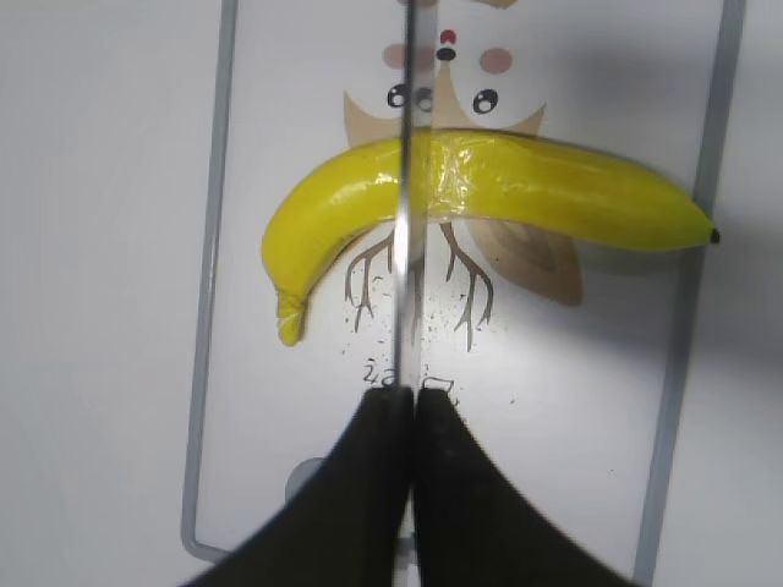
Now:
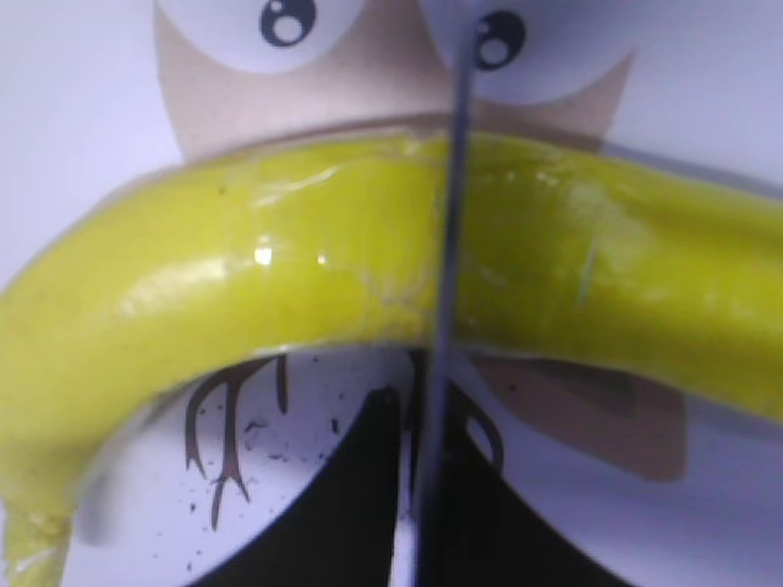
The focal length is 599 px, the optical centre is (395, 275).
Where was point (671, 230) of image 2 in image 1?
[547, 171]
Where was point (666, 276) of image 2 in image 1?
[544, 186]
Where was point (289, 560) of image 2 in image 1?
on the gripper
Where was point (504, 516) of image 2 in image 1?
on the gripper
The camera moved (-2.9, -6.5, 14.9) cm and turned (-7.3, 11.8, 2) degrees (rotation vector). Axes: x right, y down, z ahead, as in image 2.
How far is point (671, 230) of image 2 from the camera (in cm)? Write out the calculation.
Same point in image 1: (547, 171)
Lens distortion: small
Corrected for the turn = (547, 171) rotated by (7.3, -11.8, -2) degrees = (418, 91)
Shift in x = 418 - 671 = -253 px
Pixels from centre = 418 - 395 = 23 px
Depth = (focal length · move right - pixels from centre · move ahead) / shift = (599 · (-2.9) - 23 · 14.9) / (-253) = (-1737.1 - 342.7) / (-253) = -2079.8 / (-253) = 8.2 cm
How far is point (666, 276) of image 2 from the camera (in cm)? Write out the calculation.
Same point in image 1: (544, 186)
Lens distortion: small
Corrected for the turn = (544, 186) rotated by (7.3, -11.8, -2) degrees = (415, 107)
Shift in x = 415 - 666 = -251 px
Pixels from centre = 415 - 395 = 20 px
Depth = (focal length · move right - pixels from centre · move ahead) / shift = (599 · (-2.9) - 20 · 14.9) / (-251) = (-1737.1 - 298) / (-251) = -2035.1 / (-251) = 8.1 cm
